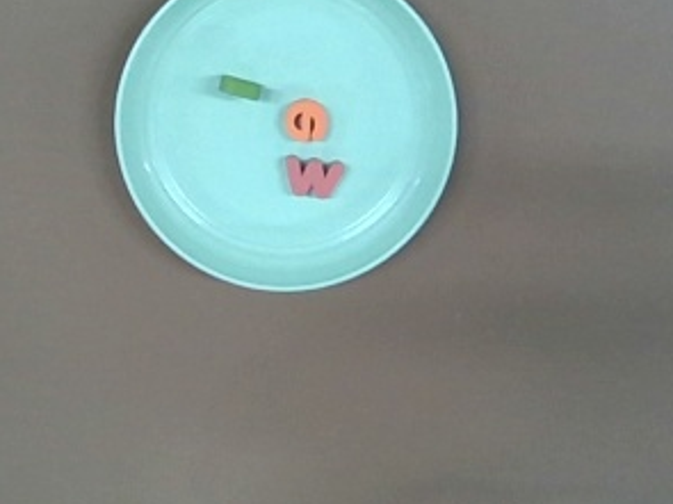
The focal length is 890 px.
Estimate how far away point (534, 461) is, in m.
0.617
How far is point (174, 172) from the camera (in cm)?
53.6
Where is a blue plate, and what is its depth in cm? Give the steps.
Location: (299, 26)
Edges: (115, 123), (455, 123)
Apparent size = 455 - 115 = 340 px
Physical size ≈ 19.8 cm
Distance from the camera = focal length · physical size / apparent size = 890 · 19.8 / 340 = 51.8 cm
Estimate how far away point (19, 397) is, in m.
0.588
